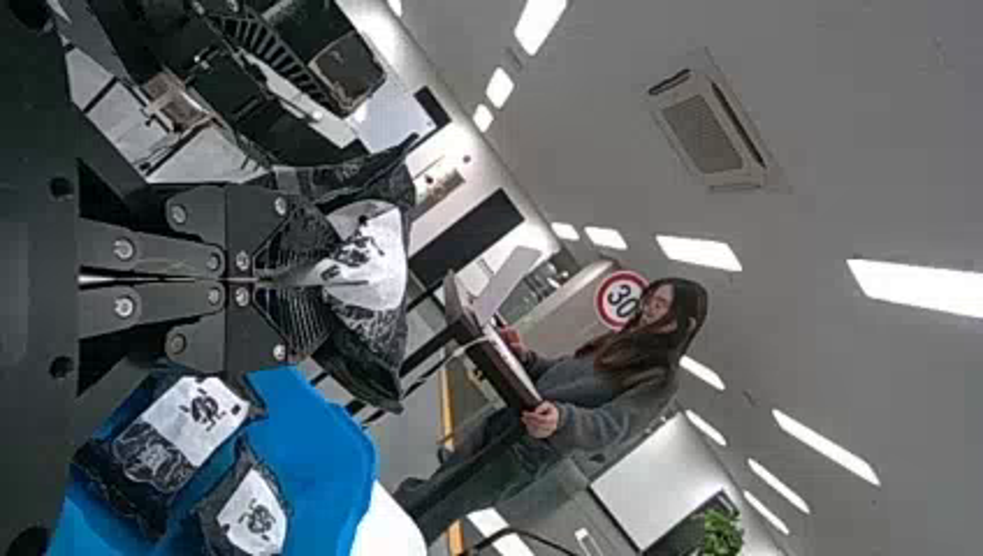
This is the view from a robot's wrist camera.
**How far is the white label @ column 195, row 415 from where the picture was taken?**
About 36.4cm

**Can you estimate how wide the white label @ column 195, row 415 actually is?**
About 5.3cm

